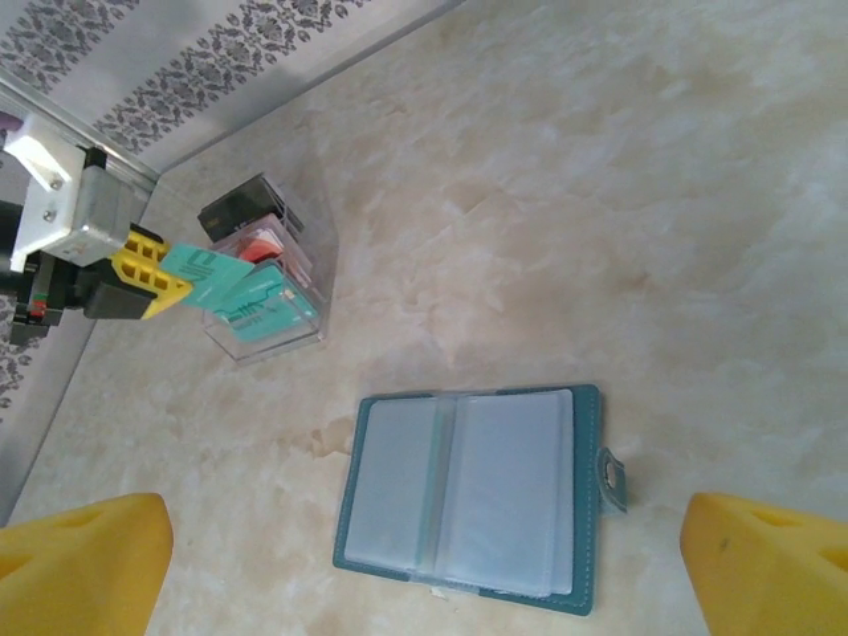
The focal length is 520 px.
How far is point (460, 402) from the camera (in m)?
0.298
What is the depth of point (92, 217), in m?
0.264
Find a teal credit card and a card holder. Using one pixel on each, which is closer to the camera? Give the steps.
Teal credit card: at (266, 305), depth ≈ 41.7 cm
Card holder: at (472, 493), depth ≈ 27.0 cm
Depths: 27.0 < 41.7
Closer to the camera: card holder
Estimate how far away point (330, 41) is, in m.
0.597
